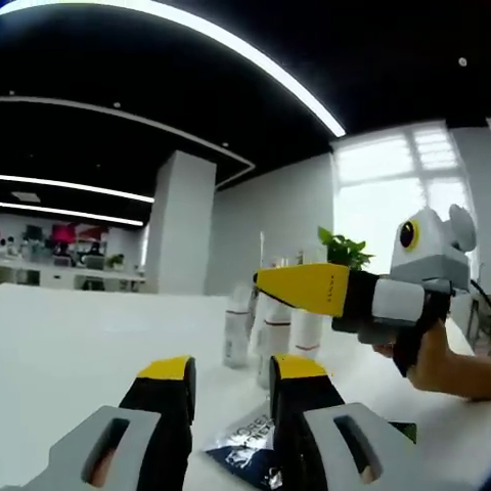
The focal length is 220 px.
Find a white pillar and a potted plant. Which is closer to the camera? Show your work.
White pillar: at (181, 214), depth ≈ 285.2 cm
Potted plant: at (345, 253), depth ≈ 85.6 cm
Comparison: 85.6 < 285.2
Closer: potted plant
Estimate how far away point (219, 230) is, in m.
3.655
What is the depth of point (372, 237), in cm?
189.1
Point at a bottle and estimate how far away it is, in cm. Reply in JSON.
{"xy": [274, 340], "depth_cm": 22.5}
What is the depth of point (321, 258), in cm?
30.1
